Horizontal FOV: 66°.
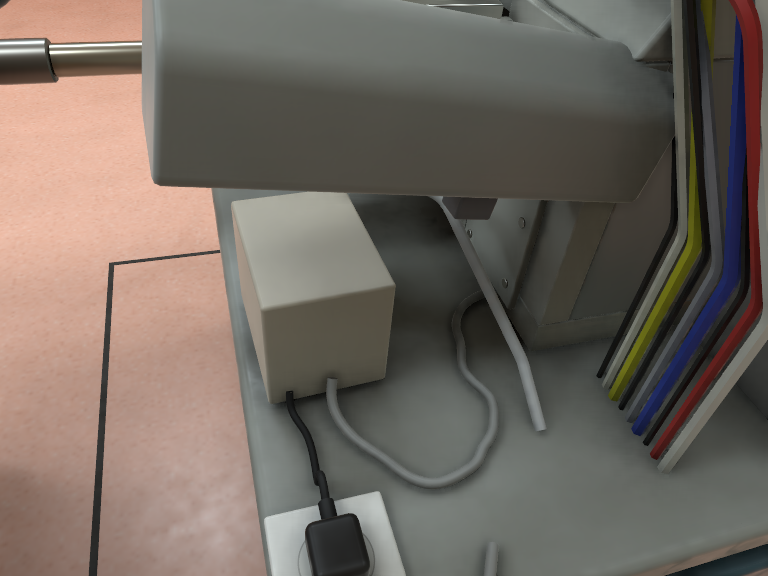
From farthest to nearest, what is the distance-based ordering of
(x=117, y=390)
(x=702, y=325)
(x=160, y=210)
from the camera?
(x=160, y=210)
(x=117, y=390)
(x=702, y=325)

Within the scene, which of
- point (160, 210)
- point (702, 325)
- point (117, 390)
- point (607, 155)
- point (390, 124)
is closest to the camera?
point (390, 124)

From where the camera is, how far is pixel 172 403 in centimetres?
135.3

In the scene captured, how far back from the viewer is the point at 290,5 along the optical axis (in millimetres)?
279

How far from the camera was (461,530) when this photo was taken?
1.382 feet

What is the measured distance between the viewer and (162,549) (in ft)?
3.645

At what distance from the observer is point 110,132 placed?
2.224m

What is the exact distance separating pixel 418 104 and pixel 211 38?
10.6cm

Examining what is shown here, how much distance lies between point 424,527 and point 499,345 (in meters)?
0.195

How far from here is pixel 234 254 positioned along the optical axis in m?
0.626

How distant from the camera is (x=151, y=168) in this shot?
0.950ft

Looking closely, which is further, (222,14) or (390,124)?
(390,124)

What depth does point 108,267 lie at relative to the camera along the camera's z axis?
1673 mm

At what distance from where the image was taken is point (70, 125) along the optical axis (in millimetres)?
2240

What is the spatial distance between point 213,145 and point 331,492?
0.881 feet

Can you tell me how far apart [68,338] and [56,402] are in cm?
19.7

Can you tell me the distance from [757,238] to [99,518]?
3.945 feet

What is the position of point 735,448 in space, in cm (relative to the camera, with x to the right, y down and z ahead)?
(28.9, 13.2, 49.1)

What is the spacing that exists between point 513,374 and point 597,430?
0.272ft

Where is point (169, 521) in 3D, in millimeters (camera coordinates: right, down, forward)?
(-414, 451, 1151)

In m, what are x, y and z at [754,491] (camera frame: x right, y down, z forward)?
(0.287, 0.158, 0.462)

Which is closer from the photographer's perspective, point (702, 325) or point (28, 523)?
point (702, 325)

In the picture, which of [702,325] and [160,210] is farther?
[160,210]
